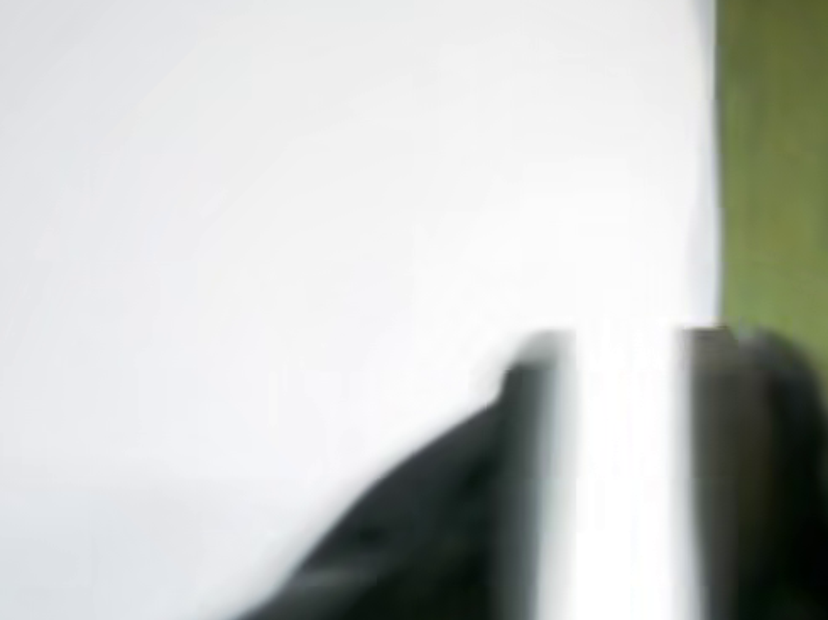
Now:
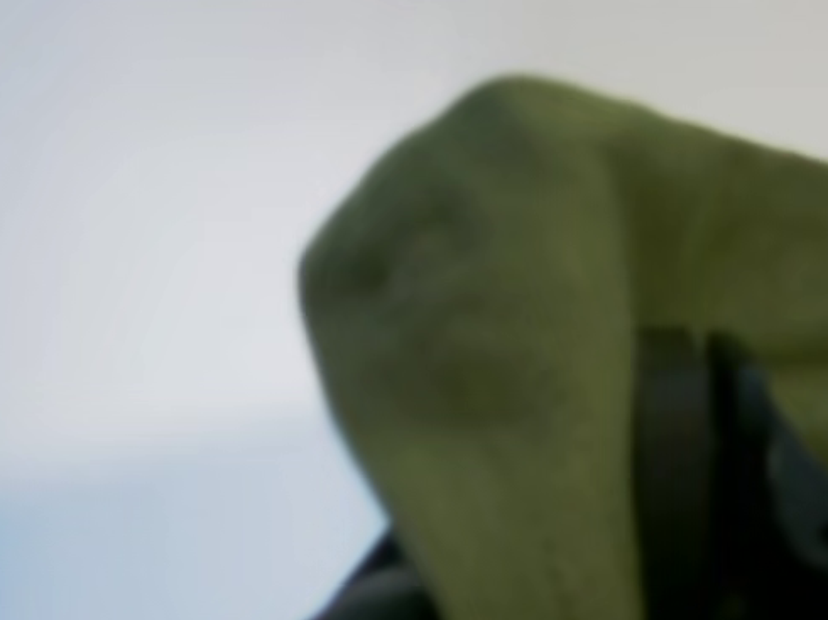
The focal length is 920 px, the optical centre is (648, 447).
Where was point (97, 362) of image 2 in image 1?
out of view
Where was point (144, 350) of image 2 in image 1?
out of view
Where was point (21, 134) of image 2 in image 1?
out of view
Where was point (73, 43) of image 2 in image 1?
out of view
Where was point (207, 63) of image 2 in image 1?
out of view
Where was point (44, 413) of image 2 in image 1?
out of view
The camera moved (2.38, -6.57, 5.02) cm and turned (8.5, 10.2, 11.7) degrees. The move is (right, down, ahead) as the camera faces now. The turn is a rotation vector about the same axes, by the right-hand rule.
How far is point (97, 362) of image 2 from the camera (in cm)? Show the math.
Match in image 1: out of view, so can't triangulate
Depth ≈ 18.5 cm
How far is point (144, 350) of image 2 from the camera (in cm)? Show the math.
Match in image 1: out of view, so can't triangulate
Depth ≈ 18.6 cm
